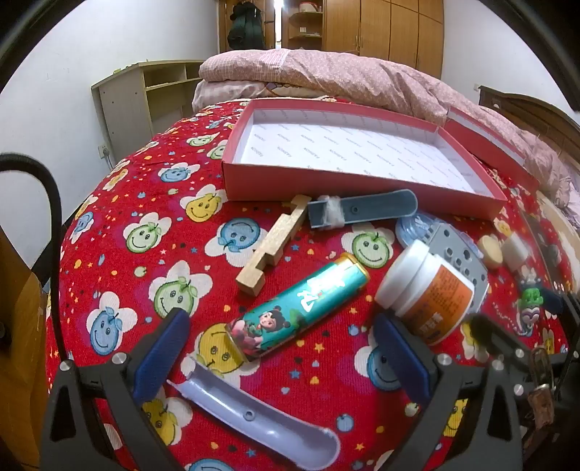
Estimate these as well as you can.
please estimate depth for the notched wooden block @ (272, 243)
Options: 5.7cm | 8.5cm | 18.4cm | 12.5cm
12.5cm
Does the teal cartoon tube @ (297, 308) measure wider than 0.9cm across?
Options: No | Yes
Yes
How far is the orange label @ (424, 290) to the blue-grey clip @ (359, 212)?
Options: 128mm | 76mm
76mm
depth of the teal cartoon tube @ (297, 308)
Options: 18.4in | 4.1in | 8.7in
4.1in
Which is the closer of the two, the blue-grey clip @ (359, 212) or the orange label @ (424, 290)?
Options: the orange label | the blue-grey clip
the orange label
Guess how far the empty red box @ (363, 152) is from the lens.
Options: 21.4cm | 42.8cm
21.4cm
